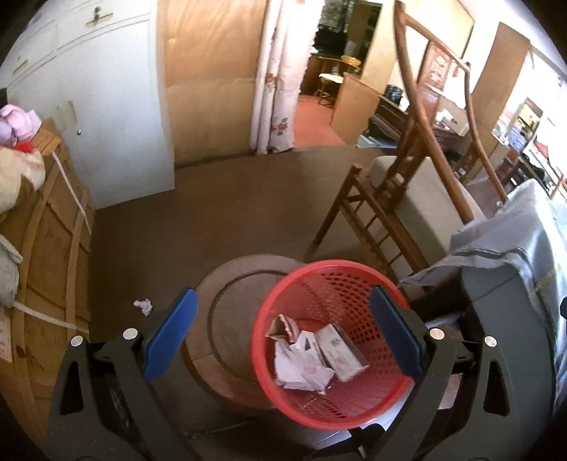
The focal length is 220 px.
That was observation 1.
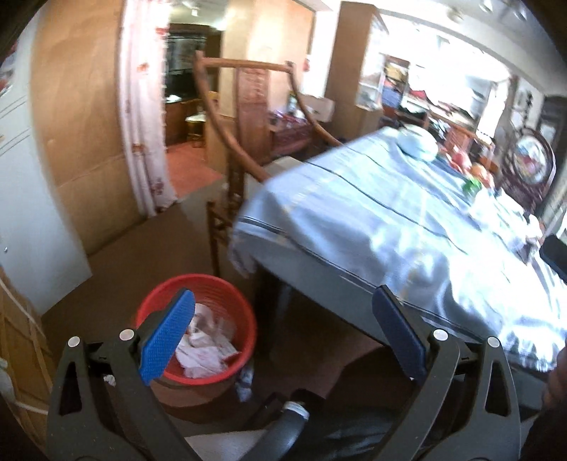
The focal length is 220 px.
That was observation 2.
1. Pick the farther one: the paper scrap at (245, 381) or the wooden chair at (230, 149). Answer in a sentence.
The wooden chair, it's more distant.
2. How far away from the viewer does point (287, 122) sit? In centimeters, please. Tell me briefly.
192.3 centimetres, roughly.
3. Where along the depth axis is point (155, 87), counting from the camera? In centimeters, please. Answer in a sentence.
Point (155, 87) sits about 101.0 centimetres away.
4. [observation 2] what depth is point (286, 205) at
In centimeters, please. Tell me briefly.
Approximately 24.8 centimetres.
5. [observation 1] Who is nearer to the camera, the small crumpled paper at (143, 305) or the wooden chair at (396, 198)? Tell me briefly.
The wooden chair, it seems.
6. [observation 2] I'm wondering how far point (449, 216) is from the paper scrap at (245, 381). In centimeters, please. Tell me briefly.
Straight line: 58.2 centimetres.
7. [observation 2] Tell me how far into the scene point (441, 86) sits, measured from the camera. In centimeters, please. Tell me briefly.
Roughly 314.6 centimetres from the viewpoint.
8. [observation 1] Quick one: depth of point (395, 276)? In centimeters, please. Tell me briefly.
58.4 centimetres, roughly.
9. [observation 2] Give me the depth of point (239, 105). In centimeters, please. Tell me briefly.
Close to 71.4 centimetres.
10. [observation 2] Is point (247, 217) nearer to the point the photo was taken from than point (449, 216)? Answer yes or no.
Yes.
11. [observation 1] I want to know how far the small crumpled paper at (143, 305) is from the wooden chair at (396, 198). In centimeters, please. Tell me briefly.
~90.7 centimetres
